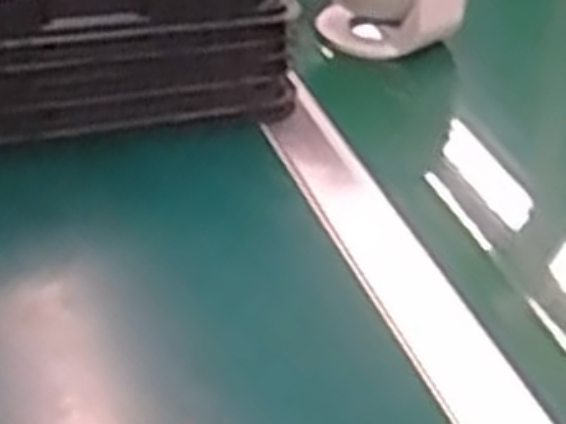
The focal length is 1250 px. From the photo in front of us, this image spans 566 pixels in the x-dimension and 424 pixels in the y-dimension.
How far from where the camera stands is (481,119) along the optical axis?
1587 mm

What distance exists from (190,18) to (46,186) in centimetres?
13.2

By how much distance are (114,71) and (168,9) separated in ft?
0.165

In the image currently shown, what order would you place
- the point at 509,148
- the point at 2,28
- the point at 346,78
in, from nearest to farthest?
the point at 2,28 → the point at 346,78 → the point at 509,148

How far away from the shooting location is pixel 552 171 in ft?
5.401

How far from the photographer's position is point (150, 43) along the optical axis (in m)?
0.759

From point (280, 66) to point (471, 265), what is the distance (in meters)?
0.255

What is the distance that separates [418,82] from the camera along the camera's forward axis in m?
0.934

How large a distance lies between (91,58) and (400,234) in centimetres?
21.5

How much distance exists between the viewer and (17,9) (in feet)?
2.394

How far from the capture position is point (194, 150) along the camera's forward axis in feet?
2.564

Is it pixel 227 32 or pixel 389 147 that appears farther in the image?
pixel 389 147

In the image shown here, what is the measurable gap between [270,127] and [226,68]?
1.93 inches

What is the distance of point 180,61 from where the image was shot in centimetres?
77.0

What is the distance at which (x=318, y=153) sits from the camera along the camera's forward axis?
0.809 metres

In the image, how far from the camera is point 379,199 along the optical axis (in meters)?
0.805

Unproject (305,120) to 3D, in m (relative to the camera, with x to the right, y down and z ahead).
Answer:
(0.015, -0.060, 0.819)

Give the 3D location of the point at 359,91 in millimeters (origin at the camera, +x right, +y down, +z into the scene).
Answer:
(57, -90, 929)

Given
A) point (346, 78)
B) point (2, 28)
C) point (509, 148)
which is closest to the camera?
point (2, 28)

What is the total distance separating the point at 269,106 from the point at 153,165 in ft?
0.287

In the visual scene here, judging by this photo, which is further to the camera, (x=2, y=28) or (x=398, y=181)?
(x=398, y=181)

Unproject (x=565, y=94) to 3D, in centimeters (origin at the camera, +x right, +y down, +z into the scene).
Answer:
(36.1, -15.1, 158.4)
